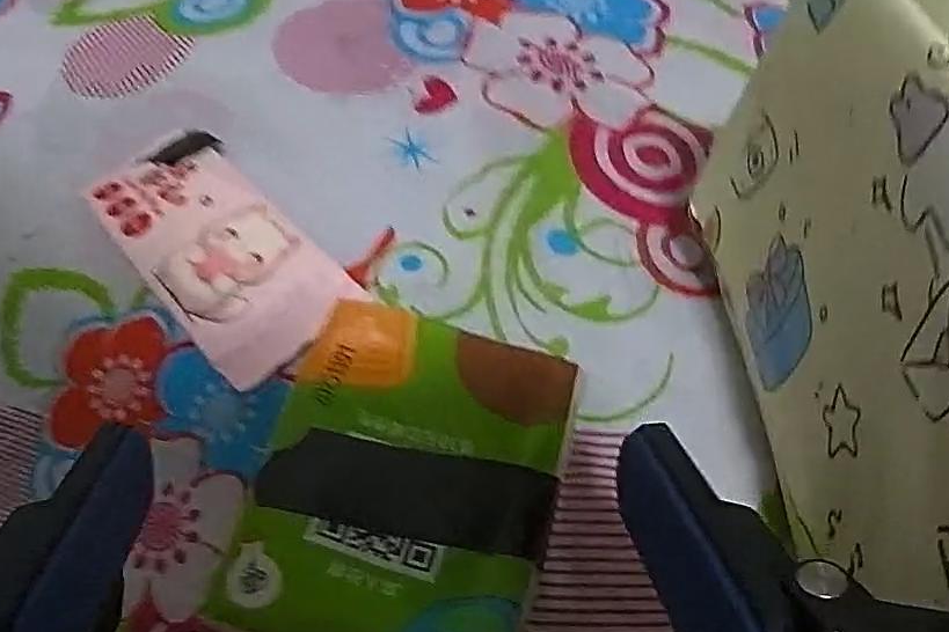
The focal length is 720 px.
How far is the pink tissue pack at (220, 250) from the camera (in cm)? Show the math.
Actual size ~ 3.8 cm
Edges: (164, 303), (271, 204)
Apparent size = sqrt((271 - 164)**2 + (303 - 204)**2) = 146 px
Distance = focal length * actual size / apparent size = 720 * 3.8 / 146 = 18.7 cm
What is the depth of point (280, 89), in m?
0.237
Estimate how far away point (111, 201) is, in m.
0.195
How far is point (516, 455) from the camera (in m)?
0.127
